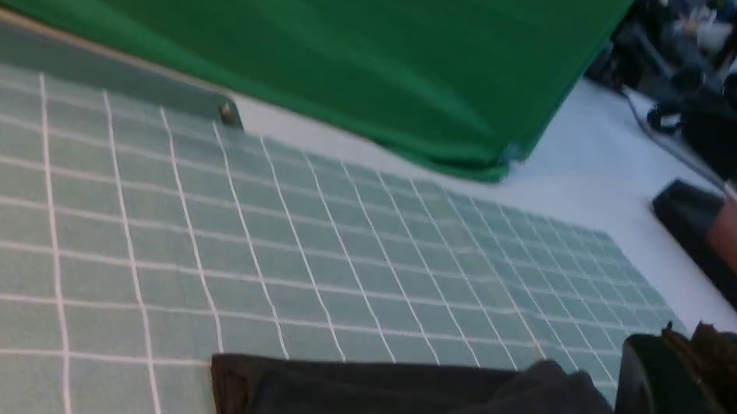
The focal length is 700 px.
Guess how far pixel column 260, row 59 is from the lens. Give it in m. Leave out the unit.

0.721

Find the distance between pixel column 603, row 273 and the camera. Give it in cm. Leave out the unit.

89.8

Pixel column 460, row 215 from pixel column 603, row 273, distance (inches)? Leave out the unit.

9.2

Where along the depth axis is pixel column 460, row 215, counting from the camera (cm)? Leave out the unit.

80.3

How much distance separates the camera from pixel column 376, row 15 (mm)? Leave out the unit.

729

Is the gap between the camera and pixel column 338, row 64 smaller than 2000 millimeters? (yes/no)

yes

